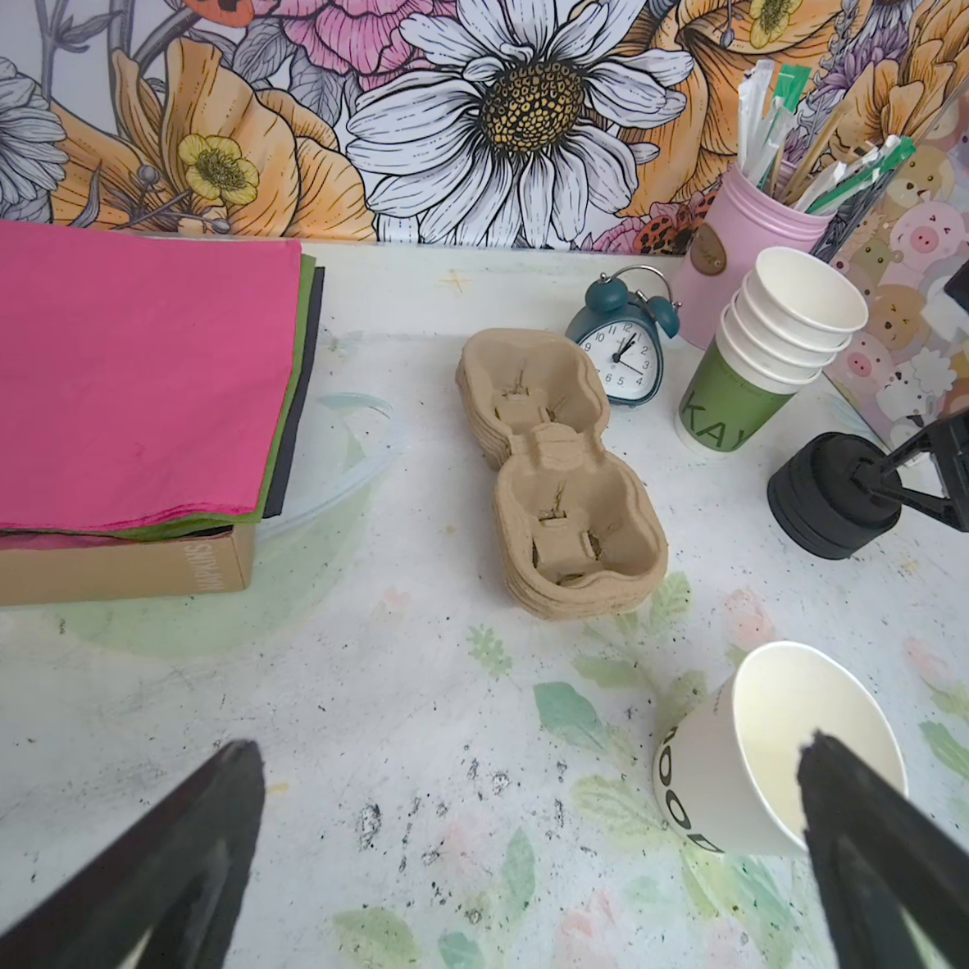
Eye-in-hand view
The gripper tips — how far from the white paper cup located at 726,762? Round it. -> 0.19 m.
Distance the end effector must still advance to come level with the brown cardboard cup carrier located at 584,550? Round it. -> 0.25 m.
Which direction and how far sideways to align the fingertips with the alarm clock? Round it. -> Right: 0.07 m.
